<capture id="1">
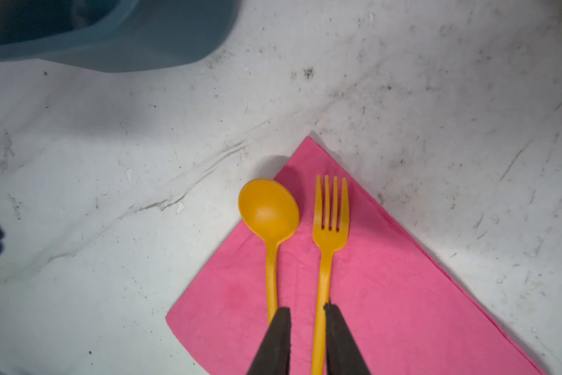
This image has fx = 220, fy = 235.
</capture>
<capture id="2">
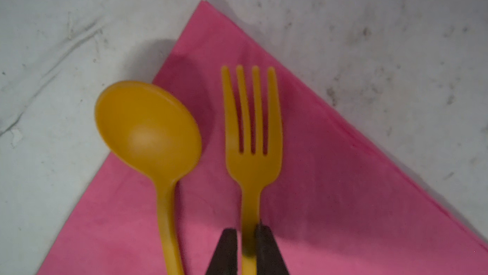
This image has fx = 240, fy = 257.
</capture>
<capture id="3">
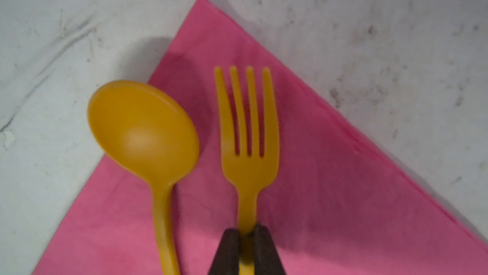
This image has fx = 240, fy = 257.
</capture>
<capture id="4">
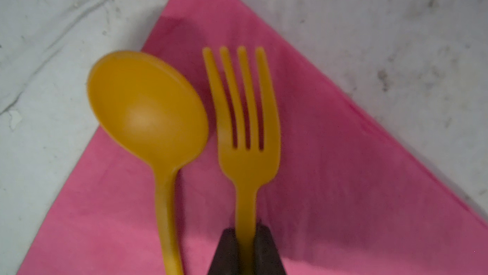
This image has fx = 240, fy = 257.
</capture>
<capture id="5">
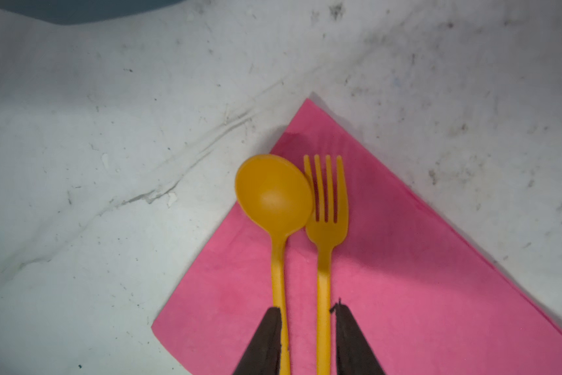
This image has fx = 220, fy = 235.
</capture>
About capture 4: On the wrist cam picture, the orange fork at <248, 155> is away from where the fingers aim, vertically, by 3.6 cm up.
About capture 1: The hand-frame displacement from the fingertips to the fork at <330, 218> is 1.8 cm right, 0.9 cm up and 5.7 cm forward.
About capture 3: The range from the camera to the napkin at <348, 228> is 9.2 cm.
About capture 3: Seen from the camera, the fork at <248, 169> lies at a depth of 8.9 cm.
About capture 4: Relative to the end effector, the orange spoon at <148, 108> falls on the left.
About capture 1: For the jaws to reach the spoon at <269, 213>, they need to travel 2.1 cm left, 1.2 cm up and 5.9 cm forward.
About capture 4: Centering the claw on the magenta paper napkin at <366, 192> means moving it 4.4 cm right and 2.5 cm up.
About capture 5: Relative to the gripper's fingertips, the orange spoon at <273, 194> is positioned 1.4 cm left, 3.7 cm up and 3.5 cm forward.
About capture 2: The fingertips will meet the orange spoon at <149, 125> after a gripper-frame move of 3.4 cm left, 4.1 cm up and 1.4 cm forward.
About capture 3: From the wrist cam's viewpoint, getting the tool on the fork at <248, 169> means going up.
